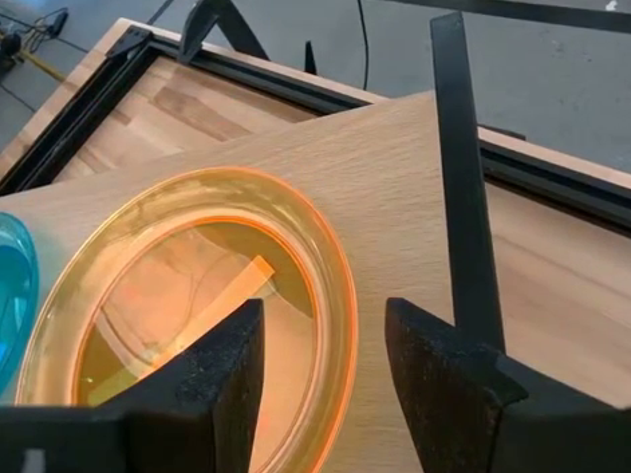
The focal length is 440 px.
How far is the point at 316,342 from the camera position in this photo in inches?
6.47

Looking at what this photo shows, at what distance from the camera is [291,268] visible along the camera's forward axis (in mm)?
187

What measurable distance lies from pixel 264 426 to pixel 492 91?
5.410 feet

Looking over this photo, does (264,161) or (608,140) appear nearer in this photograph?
(264,161)

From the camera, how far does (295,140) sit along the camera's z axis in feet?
0.721

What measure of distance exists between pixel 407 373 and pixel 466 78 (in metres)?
0.122

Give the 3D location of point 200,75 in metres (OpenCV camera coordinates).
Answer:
(-0.138, -0.192, 0.509)

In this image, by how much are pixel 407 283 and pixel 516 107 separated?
60.92 inches

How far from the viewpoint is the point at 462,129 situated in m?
0.157

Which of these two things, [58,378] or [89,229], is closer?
[58,378]

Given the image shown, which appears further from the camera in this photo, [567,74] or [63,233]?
[567,74]

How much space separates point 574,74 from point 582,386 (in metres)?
1.548

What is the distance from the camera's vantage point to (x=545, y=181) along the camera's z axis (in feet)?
0.975

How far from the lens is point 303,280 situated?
182mm

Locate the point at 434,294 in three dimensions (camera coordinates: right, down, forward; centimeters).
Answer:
(4.2, 2.0, 15.6)

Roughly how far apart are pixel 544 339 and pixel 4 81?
3.413 metres

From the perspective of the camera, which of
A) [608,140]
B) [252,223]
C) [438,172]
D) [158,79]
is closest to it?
[438,172]

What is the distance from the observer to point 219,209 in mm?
212

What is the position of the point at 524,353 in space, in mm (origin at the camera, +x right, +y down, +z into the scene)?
(124, 70, 266)

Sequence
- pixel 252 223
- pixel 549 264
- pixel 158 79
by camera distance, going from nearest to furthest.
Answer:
1. pixel 252 223
2. pixel 549 264
3. pixel 158 79

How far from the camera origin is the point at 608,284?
0.266 metres

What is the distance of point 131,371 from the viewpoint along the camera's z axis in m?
0.191

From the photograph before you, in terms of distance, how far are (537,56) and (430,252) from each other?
170.1cm
